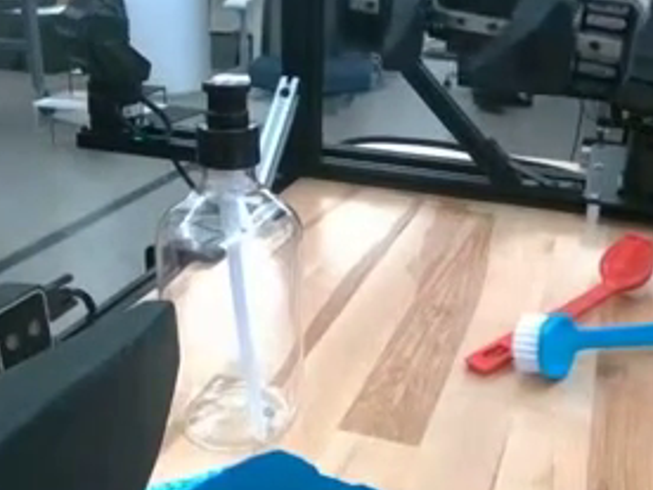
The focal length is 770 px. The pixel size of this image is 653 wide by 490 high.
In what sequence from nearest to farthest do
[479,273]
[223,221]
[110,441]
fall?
[110,441]
[223,221]
[479,273]

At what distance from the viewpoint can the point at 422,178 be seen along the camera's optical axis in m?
0.77

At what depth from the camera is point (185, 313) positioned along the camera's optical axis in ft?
1.25

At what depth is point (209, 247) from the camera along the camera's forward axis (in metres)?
0.37

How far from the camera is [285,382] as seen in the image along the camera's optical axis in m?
0.41

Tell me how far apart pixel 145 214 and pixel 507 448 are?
2.23m

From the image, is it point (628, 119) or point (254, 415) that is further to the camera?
point (628, 119)

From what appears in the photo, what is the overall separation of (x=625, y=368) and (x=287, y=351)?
9.28 inches

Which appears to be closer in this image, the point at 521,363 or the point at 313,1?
the point at 521,363

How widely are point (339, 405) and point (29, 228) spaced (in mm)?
2164

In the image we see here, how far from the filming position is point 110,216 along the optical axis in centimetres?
250.9

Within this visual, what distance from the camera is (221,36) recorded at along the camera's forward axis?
368.1 centimetres

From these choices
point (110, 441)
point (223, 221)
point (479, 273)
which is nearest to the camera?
point (110, 441)

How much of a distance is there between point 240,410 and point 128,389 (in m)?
0.32

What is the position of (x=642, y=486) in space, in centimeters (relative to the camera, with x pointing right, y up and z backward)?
(16.7, -12.7, -39.9)

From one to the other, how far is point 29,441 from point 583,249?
63.1 cm

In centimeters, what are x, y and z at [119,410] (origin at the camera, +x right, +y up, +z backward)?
(-2.3, -1.9, -9.0)

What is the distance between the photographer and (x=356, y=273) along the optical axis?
61.5cm

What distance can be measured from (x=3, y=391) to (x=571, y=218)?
0.69 metres

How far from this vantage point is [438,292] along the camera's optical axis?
0.59 metres

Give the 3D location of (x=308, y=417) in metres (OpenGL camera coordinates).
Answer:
(-0.009, -0.100, -0.452)

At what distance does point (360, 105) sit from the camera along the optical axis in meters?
0.80
